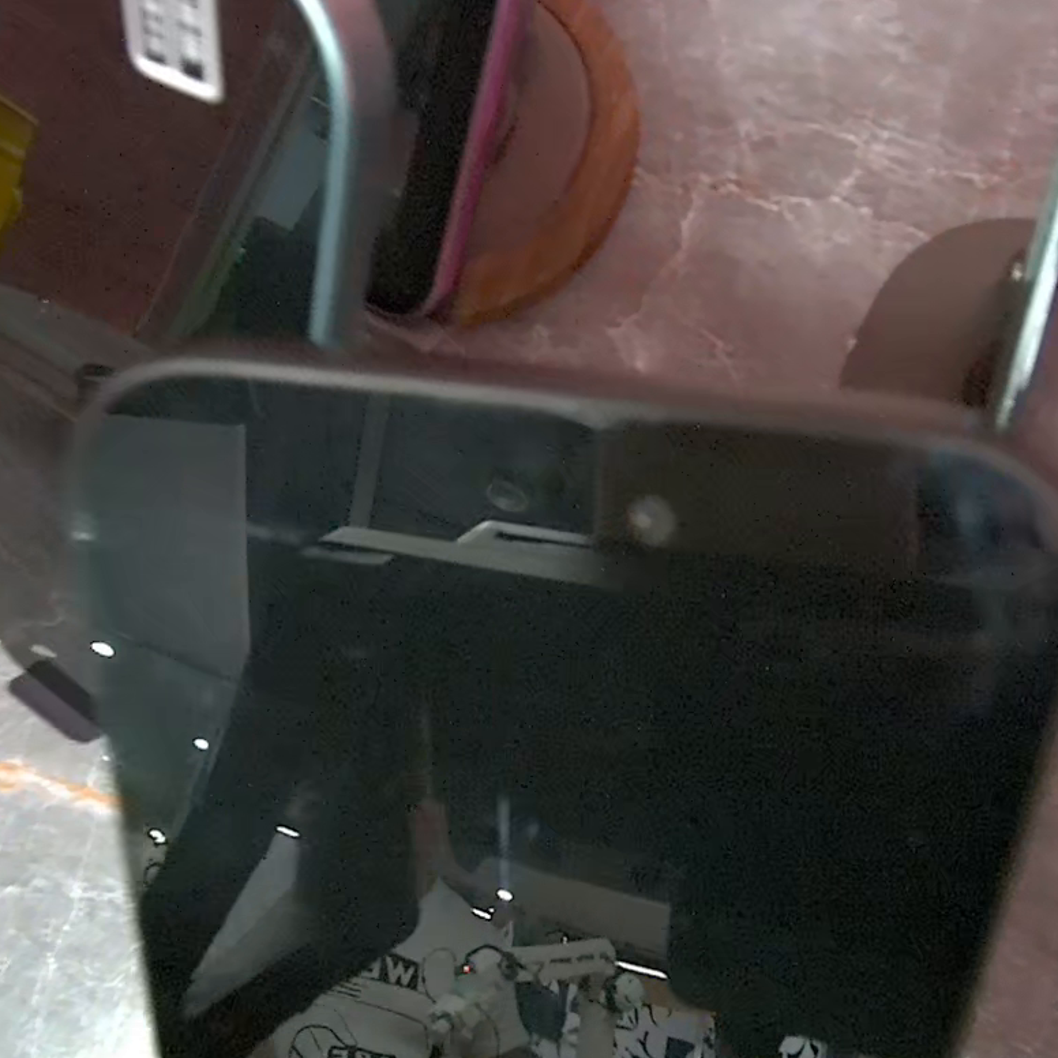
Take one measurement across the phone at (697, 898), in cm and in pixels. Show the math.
Real span ≈ 7.0 cm
Edges: (139, 898), (1002, 898)
Apparent span = 1002 - 139 = 863 px
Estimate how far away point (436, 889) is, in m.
0.076
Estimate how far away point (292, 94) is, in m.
0.082
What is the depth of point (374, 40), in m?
0.081
